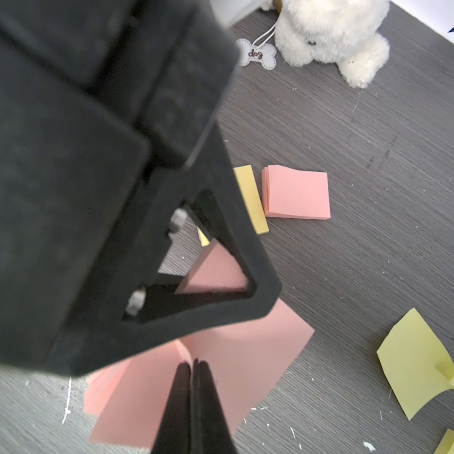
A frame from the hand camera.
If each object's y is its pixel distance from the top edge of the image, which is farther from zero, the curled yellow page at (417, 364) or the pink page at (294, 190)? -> the curled yellow page
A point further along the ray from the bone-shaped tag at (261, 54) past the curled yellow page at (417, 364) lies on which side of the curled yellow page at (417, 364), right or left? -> right
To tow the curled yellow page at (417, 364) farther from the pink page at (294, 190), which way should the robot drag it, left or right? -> right
